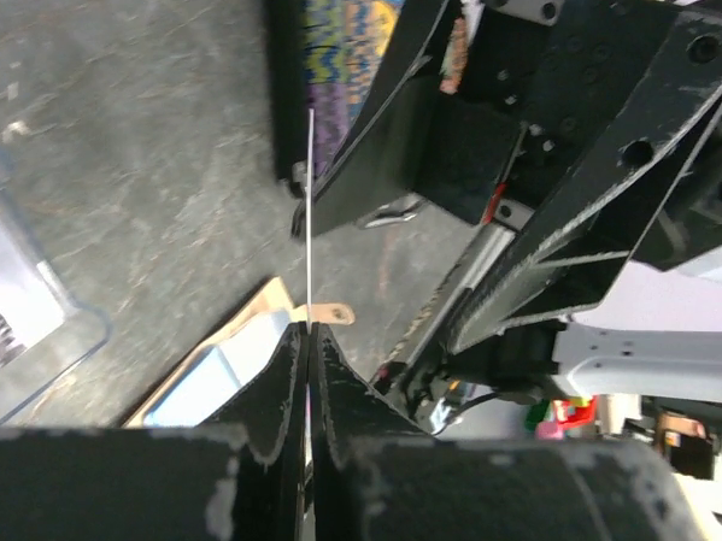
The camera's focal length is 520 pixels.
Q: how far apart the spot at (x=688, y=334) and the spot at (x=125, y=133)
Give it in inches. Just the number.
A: 19.0
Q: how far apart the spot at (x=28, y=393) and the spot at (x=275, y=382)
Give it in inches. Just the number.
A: 8.9
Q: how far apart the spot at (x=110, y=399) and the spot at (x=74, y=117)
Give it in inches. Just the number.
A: 6.3
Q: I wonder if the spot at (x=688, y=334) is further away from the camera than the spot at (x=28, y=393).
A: Yep
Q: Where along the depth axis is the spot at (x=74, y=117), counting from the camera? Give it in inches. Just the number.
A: 10.5
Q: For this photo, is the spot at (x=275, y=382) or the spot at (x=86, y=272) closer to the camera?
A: spot at (x=275, y=382)
